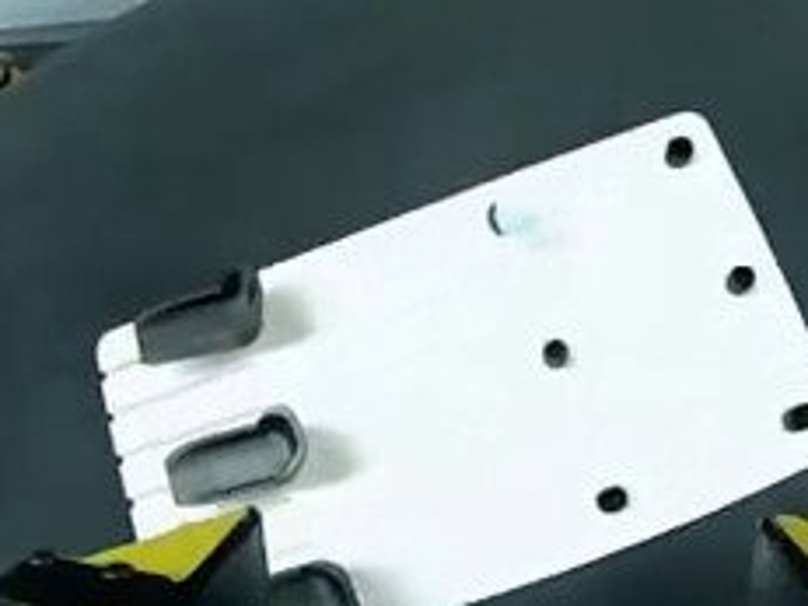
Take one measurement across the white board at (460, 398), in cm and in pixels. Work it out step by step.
Real size ~ 15.8 cm
Opposite edges: (392, 223), (533, 582)
Size in the image = sqrt((533 - 392)**2 + (582 - 223)**2) = 386 px
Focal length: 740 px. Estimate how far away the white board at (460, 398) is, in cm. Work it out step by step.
Distance = focal length * real size / size in the image = 740 * 15.8 / 386 = 30.3 cm
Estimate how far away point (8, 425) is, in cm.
30.7
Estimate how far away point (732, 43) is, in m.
0.338
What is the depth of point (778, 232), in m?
0.306
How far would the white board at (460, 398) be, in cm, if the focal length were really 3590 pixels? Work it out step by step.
Distance = focal length * real size / size in the image = 3590 * 15.8 / 386 = 146.9 cm
